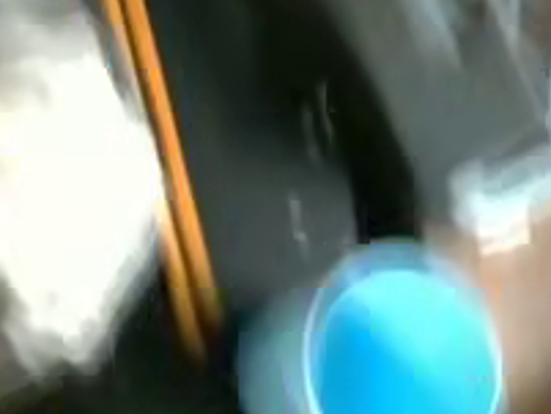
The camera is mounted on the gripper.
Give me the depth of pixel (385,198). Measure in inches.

Approximately 17.0 in.

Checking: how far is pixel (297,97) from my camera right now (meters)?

Approximately 0.437 m.

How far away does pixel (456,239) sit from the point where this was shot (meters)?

Approximately 0.417 m.

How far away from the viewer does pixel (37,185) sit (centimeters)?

Approximately 37.1 cm.

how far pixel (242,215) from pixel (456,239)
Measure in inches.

Approximately 3.9 in.

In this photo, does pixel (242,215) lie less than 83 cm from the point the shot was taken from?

Yep.

